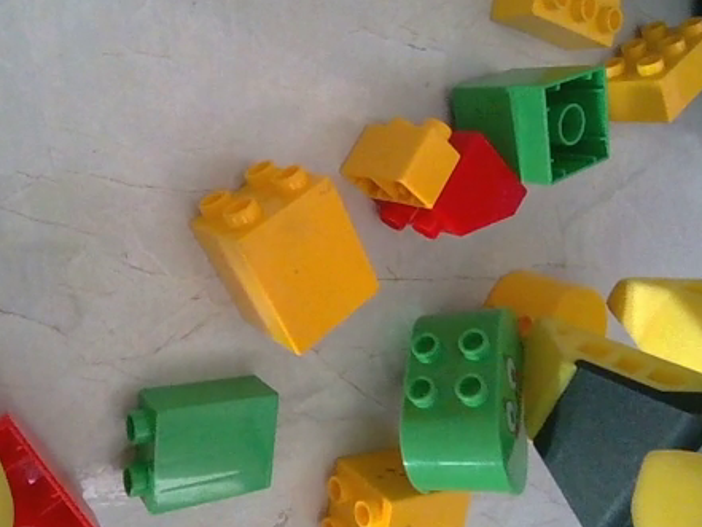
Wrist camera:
Guess how far the big yellow brick located at (285, 257) is from the lens. (Unit: centimetres) Tell me briefly.
Approximately 16.1 centimetres.

What's the camera depth reading for the rounded green brick located at (465, 400)? (Unit: centimetres) Tell me briefly.
Depth: 19.1 centimetres.

Compute the depth of the point at (349, 319) in camera coordinates. (Unit: centimetres) Answer in a sentence.
I'd say 21.8 centimetres.

